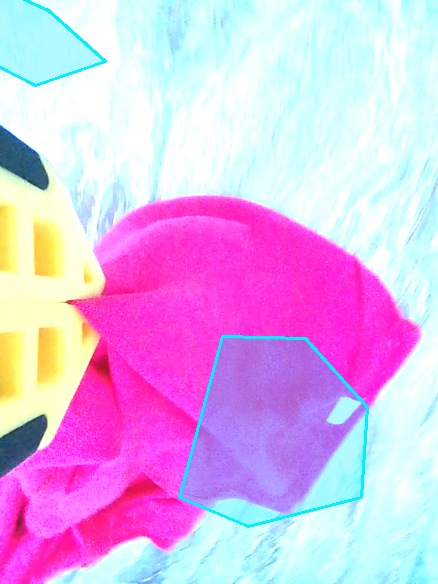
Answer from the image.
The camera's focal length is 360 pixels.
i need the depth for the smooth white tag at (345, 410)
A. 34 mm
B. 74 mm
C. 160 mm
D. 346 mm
D.
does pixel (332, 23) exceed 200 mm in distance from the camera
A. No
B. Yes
B.
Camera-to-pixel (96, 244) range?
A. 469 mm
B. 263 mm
B.
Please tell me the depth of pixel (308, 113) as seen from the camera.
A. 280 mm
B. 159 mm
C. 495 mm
A.
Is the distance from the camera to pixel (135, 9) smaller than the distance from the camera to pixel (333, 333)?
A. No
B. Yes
B.
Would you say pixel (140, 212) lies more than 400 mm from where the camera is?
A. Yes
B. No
B.
